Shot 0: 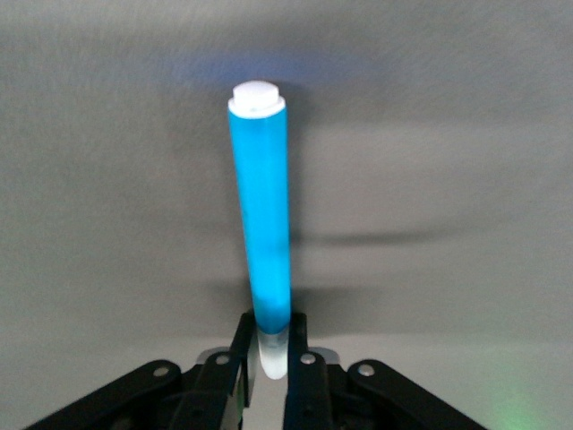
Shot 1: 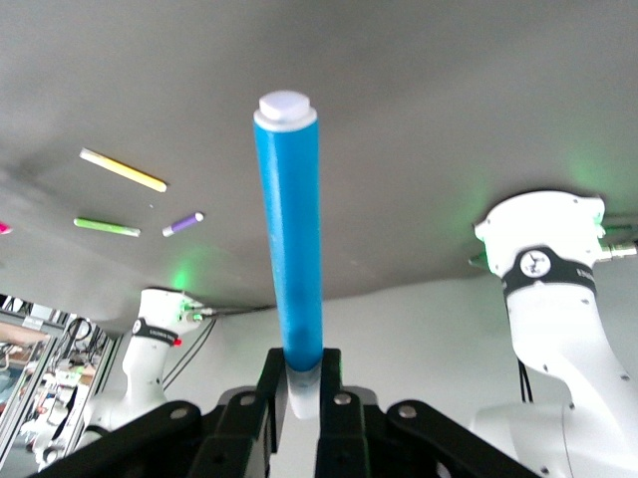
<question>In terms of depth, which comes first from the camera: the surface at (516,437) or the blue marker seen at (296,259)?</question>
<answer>blue marker seen at (296,259)</answer>
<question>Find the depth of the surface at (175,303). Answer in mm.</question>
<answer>1152</answer>
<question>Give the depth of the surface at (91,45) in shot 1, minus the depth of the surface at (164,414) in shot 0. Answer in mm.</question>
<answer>327</answer>
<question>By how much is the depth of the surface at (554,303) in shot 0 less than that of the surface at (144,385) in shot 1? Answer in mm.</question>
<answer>916</answer>
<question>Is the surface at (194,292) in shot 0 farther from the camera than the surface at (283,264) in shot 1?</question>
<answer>yes</answer>
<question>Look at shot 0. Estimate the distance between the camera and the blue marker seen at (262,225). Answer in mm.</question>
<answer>109</answer>
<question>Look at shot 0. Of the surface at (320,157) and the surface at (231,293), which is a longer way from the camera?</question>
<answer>surface at (231,293)</answer>
